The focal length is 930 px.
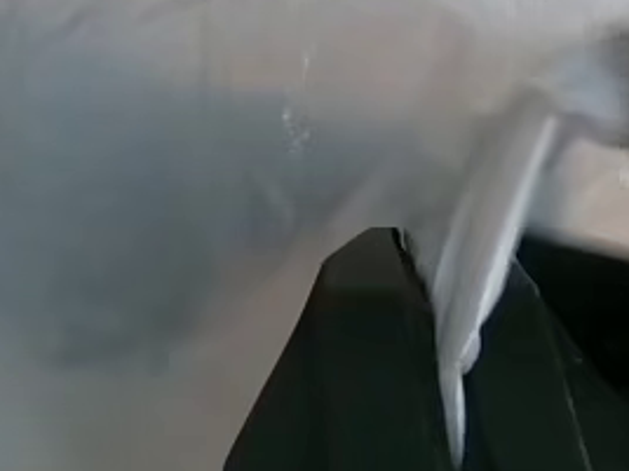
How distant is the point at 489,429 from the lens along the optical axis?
0.063 m

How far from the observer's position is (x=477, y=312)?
7.0cm

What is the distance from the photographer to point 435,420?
63 mm

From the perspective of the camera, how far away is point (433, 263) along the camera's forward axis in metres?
0.076

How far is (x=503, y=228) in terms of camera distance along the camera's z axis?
0.247 ft

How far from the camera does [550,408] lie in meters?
0.065

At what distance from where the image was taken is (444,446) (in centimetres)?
6.3

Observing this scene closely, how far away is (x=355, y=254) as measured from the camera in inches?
3.11
